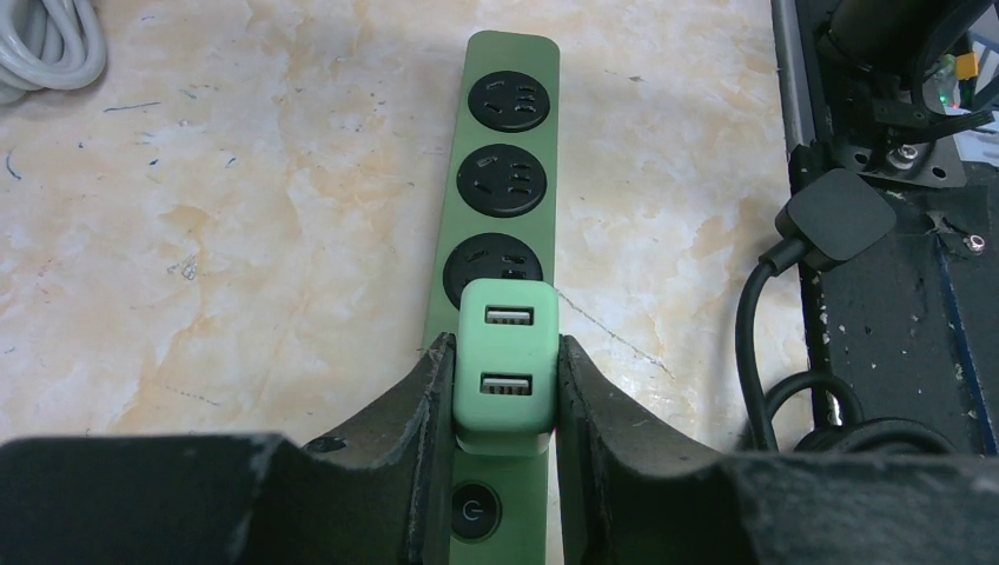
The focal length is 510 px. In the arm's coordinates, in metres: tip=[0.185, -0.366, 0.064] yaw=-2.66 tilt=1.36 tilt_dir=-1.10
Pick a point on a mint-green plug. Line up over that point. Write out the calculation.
Mint-green plug: at (507, 366)
Spot straight below the gripper: (507, 348)
Error right in the image ≈ -0.001 m
Error up in the image ≈ -0.013 m
Image right, in the arm's axes = (cos(yaw), sin(yaw)) = (cos(-2.66), sin(-2.66)) = (-0.886, -0.463)
Image up, in the arm's axes = (-sin(yaw), cos(yaw)) = (0.463, -0.886)
Move = error right × image right + error up × image up = -0.001 × (-0.886, -0.463) + (-0.013) × (0.463, -0.886) = (-0.005, 0.012) m
Target = tip + move = (0.185, -0.366) + (-0.005, 0.012) = (0.180, -0.354) m
Length of the move = √((-0.005)² + 0.012²) = 0.013 m
Lined up before moving (within 0.02 m)? 0.013 < 0.02, so yes
